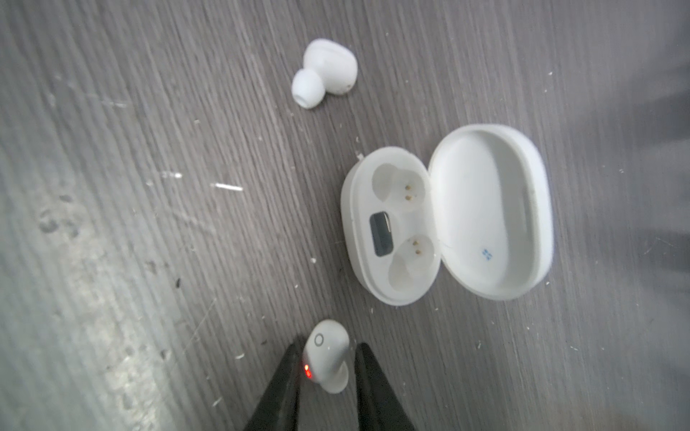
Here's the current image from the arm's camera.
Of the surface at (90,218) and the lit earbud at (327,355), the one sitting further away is the lit earbud at (327,355).
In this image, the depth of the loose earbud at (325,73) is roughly 9.1 cm.
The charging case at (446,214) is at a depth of 9.9 cm.
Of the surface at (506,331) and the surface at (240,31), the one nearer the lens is the surface at (240,31).
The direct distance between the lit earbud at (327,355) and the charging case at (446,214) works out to 7.2 cm.
